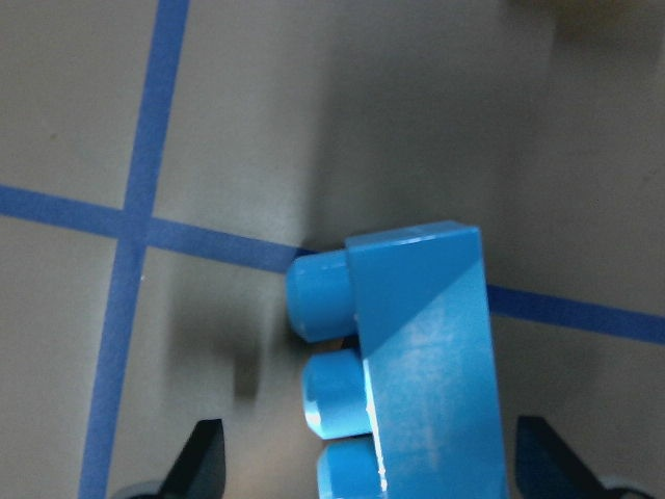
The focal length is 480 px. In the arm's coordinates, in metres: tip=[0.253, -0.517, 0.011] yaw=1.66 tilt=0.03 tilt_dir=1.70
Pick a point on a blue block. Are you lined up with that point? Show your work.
Blue block: at (407, 288)
Spot straight below the gripper: (372, 423)
Error right in the image: about 0.007 m
Error up in the image: about 0.050 m
Image right, in the arm's axes = (cos(yaw), sin(yaw)) = (cos(1.66), sin(1.66)) = (-0.089, 0.996)
Image up, in the arm's axes = (-sin(yaw), cos(yaw)) = (-0.996, -0.089)
Move = error right * image right + error up * image up = 0.007 * (-0.089, 0.996) + 0.050 * (-0.996, -0.089) = (-0.050, 0.003) m
New position = tip + move = (0.253, -0.517) + (-0.050, 0.003) = (0.203, -0.514) m
Distance to move = sqrt((-0.050)^2 + 0.003^2) = 0.050 m
Lined up (within 0.02 m)? 0.050 >= 0.02, so no
